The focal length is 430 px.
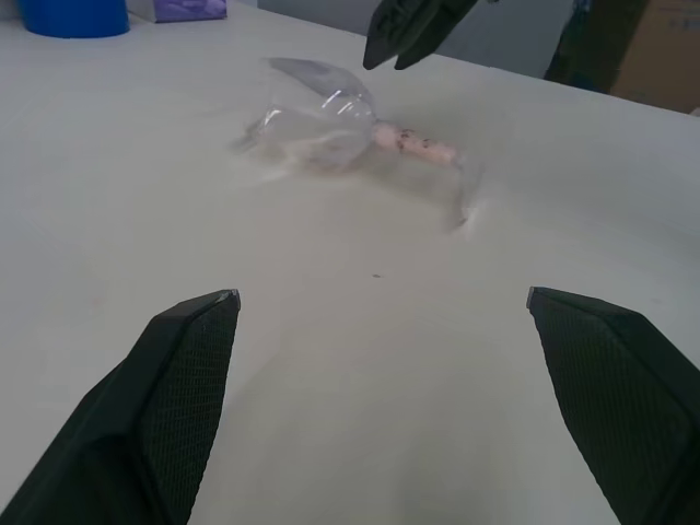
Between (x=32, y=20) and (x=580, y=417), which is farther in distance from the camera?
(x=32, y=20)

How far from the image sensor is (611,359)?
0.072 metres

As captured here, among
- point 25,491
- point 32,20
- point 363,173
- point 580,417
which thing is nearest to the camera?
point 25,491

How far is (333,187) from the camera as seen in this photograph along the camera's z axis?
0.970 ft

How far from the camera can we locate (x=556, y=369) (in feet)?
0.299

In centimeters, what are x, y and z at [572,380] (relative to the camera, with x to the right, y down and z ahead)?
(4.4, 2.3, 8.4)

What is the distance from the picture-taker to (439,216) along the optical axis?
0.282 m

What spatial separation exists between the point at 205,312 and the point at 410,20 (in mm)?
237

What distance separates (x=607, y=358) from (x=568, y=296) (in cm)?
2.0

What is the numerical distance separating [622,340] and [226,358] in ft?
0.247

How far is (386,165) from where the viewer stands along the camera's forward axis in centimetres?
32.3

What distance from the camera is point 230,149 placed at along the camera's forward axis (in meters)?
0.322

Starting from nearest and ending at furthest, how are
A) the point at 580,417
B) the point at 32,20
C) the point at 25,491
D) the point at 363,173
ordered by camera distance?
the point at 25,491 → the point at 580,417 → the point at 363,173 → the point at 32,20

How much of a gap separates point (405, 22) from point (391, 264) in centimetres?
14.4

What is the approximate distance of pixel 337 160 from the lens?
315 mm

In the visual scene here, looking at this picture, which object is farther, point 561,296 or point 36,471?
point 561,296

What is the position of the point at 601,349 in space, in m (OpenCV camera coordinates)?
(0.044, 0.015, 0.075)

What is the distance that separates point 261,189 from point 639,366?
25.2 centimetres

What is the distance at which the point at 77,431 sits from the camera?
0.189ft

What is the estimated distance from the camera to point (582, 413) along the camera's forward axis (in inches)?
3.18

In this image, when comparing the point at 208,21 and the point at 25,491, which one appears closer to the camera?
the point at 25,491

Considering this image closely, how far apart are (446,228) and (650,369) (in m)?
0.213

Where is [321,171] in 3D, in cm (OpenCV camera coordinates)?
(-2.2, -6.6, 31.0)
